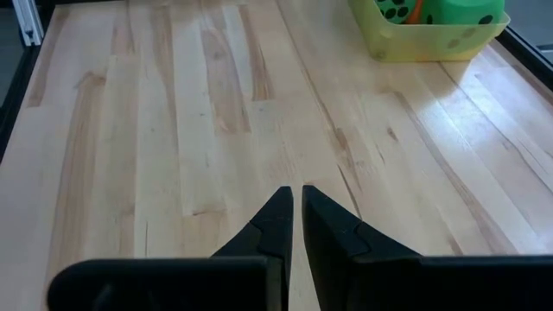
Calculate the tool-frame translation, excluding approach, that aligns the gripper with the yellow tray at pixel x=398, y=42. 0.163 meters right and 0.064 meters up.
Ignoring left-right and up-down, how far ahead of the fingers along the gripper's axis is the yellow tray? 0.327 meters.
